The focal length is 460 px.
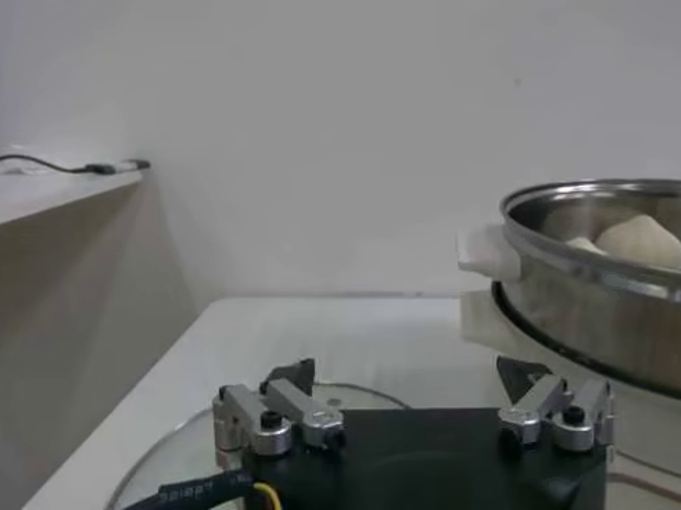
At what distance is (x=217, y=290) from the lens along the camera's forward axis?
2.540ft

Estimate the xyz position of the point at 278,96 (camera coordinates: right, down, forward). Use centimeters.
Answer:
(-8.7, -22.5, 66.1)

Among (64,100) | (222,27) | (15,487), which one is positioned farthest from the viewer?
(15,487)

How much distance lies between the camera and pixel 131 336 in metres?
0.82

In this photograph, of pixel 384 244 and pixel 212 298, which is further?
pixel 212 298

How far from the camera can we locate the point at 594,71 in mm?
584

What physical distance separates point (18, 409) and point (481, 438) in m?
1.03

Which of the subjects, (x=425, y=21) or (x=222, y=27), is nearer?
(x=425, y=21)

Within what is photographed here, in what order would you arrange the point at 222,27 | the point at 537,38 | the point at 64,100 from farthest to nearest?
the point at 64,100
the point at 222,27
the point at 537,38

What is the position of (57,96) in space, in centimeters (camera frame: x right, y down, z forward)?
(-41.3, -23.3, 70.8)

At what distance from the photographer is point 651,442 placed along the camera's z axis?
253 mm

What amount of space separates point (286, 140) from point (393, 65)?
18.6cm

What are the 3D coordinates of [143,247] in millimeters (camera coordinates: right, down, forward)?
(-315, -12, 767)

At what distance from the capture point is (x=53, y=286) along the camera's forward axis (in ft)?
2.67

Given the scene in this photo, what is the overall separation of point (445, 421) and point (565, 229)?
33.2 centimetres

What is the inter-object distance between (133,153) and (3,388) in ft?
1.78

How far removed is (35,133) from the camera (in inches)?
28.82

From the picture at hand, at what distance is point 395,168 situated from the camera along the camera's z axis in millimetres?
669

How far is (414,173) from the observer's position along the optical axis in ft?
2.19

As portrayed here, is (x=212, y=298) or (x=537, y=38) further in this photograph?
(x=212, y=298)

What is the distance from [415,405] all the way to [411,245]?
29.0 centimetres

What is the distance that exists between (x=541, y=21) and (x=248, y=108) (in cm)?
41.8

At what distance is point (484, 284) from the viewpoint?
0.71 meters
